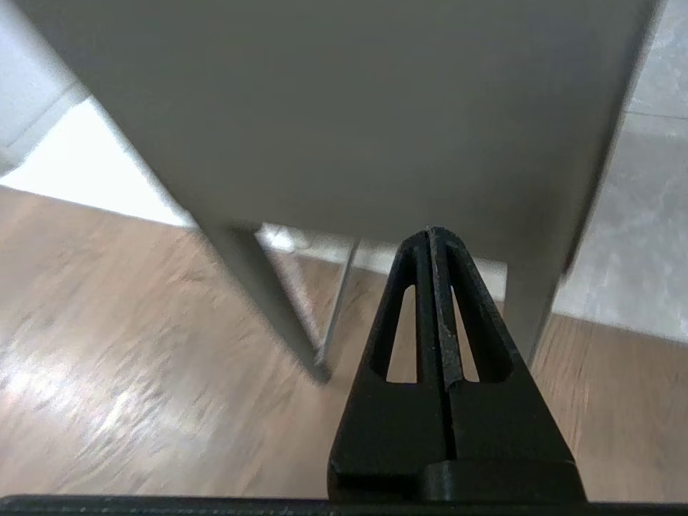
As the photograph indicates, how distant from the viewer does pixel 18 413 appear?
107.3cm

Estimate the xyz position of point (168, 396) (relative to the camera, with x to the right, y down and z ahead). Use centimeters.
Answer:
(-36.3, 28.9, 100.8)

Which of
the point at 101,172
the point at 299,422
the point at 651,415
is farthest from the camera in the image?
the point at 101,172

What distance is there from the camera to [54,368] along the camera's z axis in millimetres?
1118

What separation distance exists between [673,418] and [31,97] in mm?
1920

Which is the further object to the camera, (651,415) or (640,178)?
(640,178)

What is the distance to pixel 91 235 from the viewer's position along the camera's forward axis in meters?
1.323

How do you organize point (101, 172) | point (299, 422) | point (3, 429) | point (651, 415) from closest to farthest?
point (651, 415), point (299, 422), point (3, 429), point (101, 172)

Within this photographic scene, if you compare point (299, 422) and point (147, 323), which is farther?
point (147, 323)

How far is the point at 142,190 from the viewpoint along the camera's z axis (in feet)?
4.488

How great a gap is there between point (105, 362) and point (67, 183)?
661 millimetres

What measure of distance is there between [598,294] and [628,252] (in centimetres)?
12.6

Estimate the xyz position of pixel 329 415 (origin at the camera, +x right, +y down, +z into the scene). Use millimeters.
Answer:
(-26, 303, 900)

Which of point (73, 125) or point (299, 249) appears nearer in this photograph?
point (299, 249)

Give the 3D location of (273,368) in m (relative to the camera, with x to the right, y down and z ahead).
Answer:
(-0.143, 0.229, 0.983)

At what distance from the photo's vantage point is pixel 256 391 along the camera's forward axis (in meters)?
0.965

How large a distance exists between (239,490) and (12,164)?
1.302 meters

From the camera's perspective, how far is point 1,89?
4.902ft

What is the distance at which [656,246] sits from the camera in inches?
36.03

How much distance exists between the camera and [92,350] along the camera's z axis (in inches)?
43.93

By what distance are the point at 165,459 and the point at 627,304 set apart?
0.956m

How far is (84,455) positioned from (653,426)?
3.546 ft

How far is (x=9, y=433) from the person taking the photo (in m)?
1.052
